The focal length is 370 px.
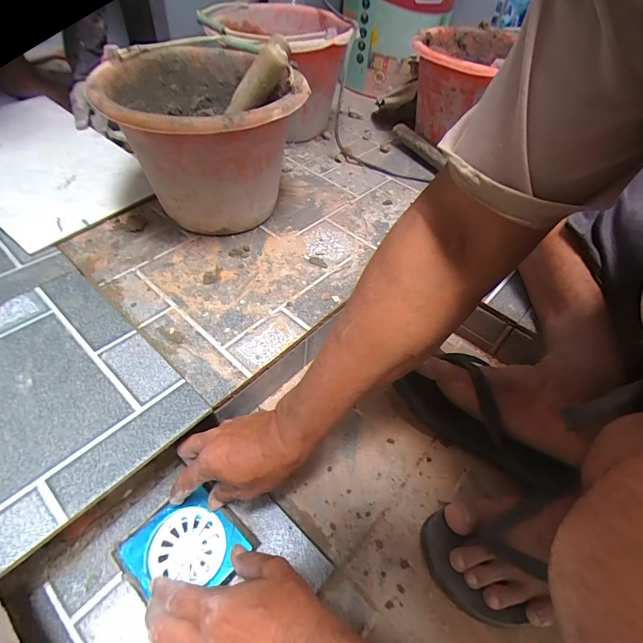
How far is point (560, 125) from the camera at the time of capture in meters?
0.209

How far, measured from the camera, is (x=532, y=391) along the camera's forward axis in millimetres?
421

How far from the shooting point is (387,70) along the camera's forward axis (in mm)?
1022

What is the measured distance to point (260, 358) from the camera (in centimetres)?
45.3

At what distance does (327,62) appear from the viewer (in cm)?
74.5

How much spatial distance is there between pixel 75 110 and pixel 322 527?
0.853 metres

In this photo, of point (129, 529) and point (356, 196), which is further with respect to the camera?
point (356, 196)

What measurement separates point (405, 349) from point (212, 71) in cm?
58.9

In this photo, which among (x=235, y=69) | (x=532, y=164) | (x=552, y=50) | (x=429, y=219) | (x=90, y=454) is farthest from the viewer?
(x=235, y=69)

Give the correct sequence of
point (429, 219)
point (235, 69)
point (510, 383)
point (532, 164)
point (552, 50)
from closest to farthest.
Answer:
point (552, 50) → point (532, 164) → point (429, 219) → point (510, 383) → point (235, 69)

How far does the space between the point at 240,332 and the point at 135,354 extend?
0.126 meters

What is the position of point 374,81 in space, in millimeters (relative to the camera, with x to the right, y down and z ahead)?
(153, -687, 1061)

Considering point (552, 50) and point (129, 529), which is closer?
point (552, 50)

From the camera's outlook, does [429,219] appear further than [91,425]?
No

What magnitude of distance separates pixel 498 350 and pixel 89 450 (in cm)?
55.0

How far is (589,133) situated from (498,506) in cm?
36.6

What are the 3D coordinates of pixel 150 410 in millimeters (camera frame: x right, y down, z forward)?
(-185, 96, 401)

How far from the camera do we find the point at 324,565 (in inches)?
15.55

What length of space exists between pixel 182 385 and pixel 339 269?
28.3 cm

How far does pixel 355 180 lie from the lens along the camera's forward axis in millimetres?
746

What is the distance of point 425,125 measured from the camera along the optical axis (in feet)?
2.637

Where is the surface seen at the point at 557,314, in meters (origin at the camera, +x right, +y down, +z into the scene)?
(0.303, -0.009, 0.476)

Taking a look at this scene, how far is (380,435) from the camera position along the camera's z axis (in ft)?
1.605
